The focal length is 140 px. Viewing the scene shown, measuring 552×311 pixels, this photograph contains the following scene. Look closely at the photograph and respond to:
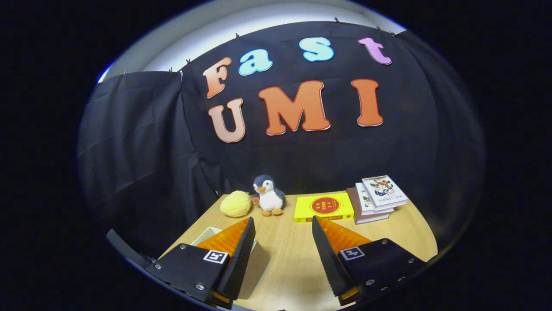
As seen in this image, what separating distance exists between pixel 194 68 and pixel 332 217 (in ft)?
5.148

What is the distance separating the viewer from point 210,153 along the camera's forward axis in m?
1.051

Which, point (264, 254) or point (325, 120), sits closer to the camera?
point (264, 254)

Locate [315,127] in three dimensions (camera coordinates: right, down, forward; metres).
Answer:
(0.183, -0.205, 0.725)

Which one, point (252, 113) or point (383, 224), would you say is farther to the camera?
point (252, 113)

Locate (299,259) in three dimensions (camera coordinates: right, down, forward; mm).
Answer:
(63, 372, 356)

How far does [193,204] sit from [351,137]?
50.66 inches

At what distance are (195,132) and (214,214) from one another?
2.575 feet

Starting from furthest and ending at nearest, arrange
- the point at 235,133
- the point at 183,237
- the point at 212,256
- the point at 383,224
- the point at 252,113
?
the point at 235,133
the point at 252,113
the point at 183,237
the point at 383,224
the point at 212,256

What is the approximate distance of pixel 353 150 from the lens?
27.45 inches

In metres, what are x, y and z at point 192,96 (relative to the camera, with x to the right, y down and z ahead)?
(-0.751, -0.620, 0.908)

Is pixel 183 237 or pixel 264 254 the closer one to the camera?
pixel 264 254

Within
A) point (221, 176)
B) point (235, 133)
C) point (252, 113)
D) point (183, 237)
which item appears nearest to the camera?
point (183, 237)

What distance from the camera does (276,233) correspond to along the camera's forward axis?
504 mm

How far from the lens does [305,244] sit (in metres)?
0.424

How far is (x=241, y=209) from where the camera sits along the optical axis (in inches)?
25.01

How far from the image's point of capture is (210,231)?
1.207 feet

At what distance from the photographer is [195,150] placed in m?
1.085

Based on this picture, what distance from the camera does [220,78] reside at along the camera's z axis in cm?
78.0

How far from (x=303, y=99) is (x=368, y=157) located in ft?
1.659

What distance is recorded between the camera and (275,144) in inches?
33.09

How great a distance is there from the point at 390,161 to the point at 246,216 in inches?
34.12

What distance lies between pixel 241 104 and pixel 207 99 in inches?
13.47
